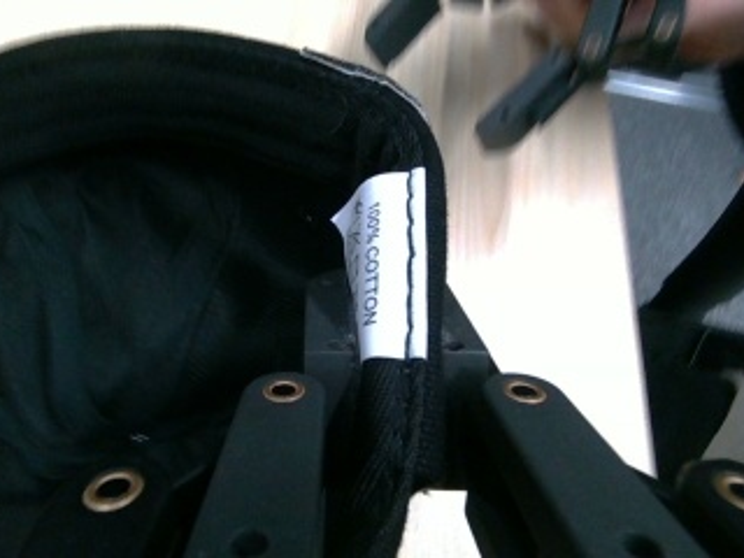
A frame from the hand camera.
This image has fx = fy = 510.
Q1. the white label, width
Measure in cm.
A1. approx. 1.5 cm

